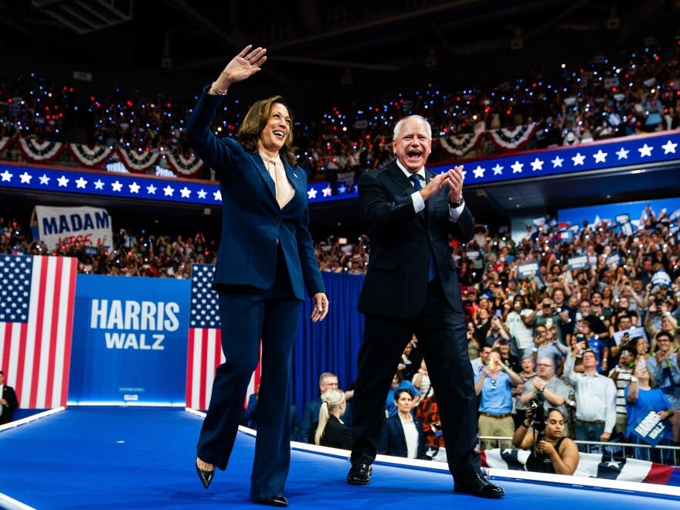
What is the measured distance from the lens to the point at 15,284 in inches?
346

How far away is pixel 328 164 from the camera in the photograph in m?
16.6

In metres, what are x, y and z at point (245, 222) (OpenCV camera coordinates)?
(-0.33, -0.11, 2.38)

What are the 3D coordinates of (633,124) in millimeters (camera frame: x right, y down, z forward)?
(5508, -2446, 12875)

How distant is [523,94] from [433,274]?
14.5 meters

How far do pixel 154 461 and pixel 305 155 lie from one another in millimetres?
15063

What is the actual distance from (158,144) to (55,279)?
8.85 meters

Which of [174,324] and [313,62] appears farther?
[313,62]

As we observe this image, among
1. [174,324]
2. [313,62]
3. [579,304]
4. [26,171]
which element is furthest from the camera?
[313,62]

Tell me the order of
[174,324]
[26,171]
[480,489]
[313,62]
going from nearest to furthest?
[480,489], [174,324], [26,171], [313,62]

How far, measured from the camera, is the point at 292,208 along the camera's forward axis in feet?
8.11

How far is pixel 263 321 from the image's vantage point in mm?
2408

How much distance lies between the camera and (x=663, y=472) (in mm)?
4273

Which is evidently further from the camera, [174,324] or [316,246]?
[316,246]

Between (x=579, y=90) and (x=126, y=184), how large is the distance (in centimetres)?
1034

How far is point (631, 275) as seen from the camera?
9.46m

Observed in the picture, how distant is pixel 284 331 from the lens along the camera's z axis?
7.84 ft

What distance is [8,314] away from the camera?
8.70 m

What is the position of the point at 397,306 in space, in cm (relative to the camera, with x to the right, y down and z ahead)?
(22, 19, 260)

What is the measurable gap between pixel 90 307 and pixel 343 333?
159 inches

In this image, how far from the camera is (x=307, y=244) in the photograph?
8.52 feet

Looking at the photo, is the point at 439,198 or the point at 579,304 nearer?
the point at 439,198

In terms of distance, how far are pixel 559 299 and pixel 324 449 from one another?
587 cm
